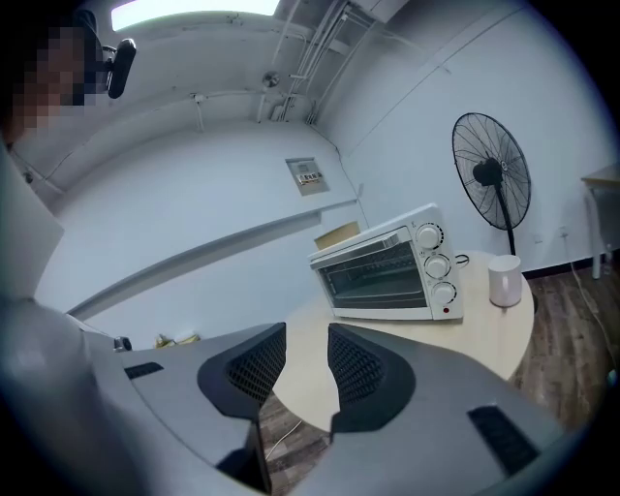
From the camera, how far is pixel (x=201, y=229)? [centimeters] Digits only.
114.8
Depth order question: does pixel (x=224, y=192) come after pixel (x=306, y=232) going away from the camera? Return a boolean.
false
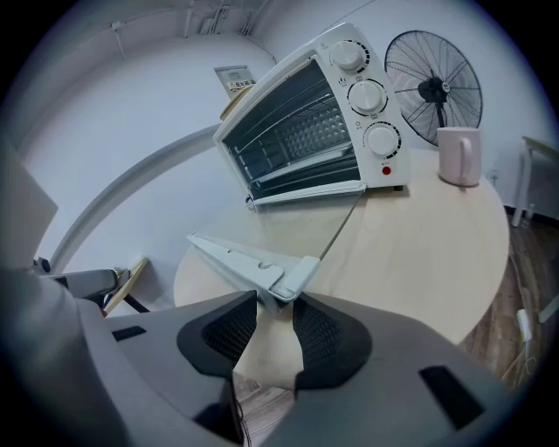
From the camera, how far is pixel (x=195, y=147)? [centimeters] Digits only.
103.9
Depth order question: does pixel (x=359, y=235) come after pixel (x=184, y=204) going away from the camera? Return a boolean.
false
